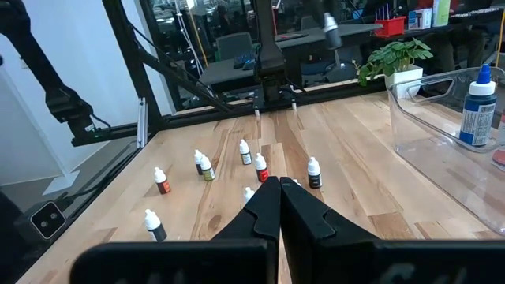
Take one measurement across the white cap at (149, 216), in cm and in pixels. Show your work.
Actual span ~ 2.7 cm
Edges: (146, 209), (155, 228)
Span in the image = sqrt((155 - 146)**2 + (228 - 209)**2) = 21 px
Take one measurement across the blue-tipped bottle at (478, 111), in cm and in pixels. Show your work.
Actual span ~ 11.9 cm
Edges: (472, 145), (487, 64)
Span in the image = sqrt((487 - 472)**2 + (145 - 64)**2) = 82 px
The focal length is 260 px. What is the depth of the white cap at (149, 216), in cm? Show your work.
Depth = focal length * actual span / span in the image = 260 * 2.7 / 21 = 33.4 cm
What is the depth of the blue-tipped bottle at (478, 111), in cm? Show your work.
Depth = focal length * actual span / span in the image = 260 * 11.9 / 82 = 37.7 cm
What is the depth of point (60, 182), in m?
2.385
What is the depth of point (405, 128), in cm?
40.9
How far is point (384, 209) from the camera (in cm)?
31.9
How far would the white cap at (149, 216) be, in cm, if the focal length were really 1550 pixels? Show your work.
Depth = focal length * actual span / span in the image = 1550 * 2.7 / 21 = 199.3 cm
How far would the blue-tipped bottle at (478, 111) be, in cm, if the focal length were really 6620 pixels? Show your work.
Depth = focal length * actual span / span in the image = 6620 * 11.9 / 82 = 960.7 cm
